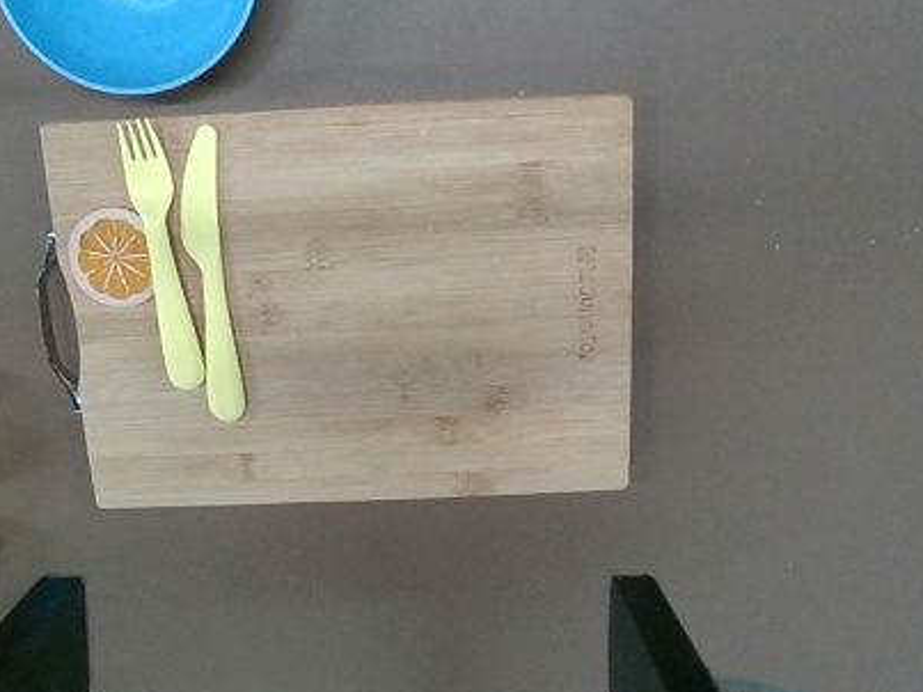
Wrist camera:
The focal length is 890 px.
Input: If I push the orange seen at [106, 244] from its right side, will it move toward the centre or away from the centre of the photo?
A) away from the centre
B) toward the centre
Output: A
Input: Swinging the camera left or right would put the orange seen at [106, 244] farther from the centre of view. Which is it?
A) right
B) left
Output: A
